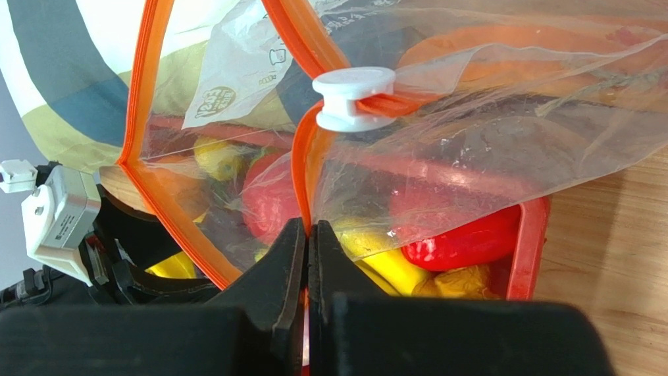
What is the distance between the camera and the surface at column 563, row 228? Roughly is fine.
32 cm.
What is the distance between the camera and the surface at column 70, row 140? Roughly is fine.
56 cm.
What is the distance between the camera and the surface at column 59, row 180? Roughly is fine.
25 cm.
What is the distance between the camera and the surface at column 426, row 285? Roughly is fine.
34 cm.
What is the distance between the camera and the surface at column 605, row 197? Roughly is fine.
30 cm.
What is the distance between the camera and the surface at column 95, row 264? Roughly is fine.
28 cm.
